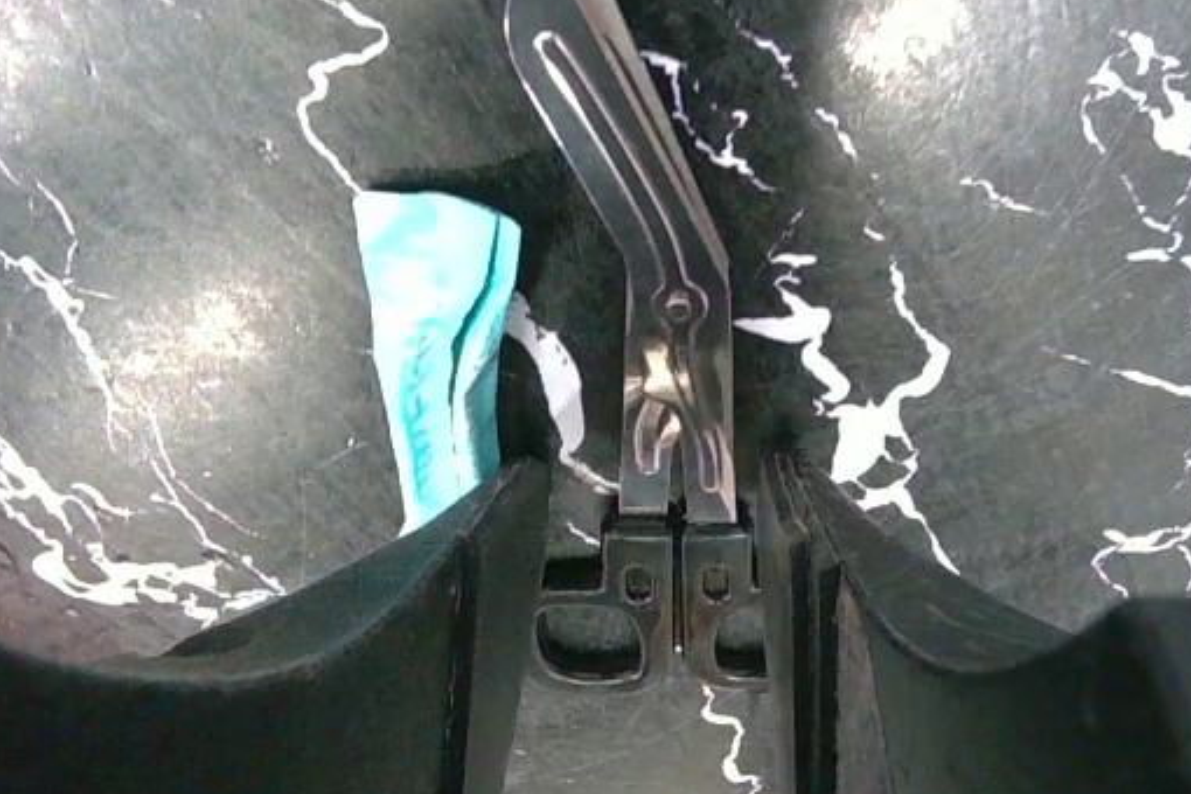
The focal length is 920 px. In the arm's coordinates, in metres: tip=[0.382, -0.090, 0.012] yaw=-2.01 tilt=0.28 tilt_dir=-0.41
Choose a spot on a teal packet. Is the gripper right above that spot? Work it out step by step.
Teal packet: at (442, 356)
Spot straight below the gripper: (650, 467)
Gap right in the image ≈ -0.029 m
Gap up in the image ≈ 0.026 m
Image right, in the arm's axes = (cos(yaw), sin(yaw)) = (cos(-2.01), sin(-2.01)) = (-0.425, -0.905)
Image up, in the arm's axes = (-sin(yaw), cos(yaw)) = (0.905, -0.425)
Move = gap right × image right + gap up × image up = -0.029 × (-0.425, -0.905) + 0.026 × (0.905, -0.425) = (0.036, 0.015) m
Goal = tip + move = (0.382, -0.090) + (0.036, 0.015) = (0.418, -0.075) m
Distance to move = √(0.036² + 0.015²) = 0.039 m
Lined up (within 0.02 m)? 0.039 ≥ 0.02, so no
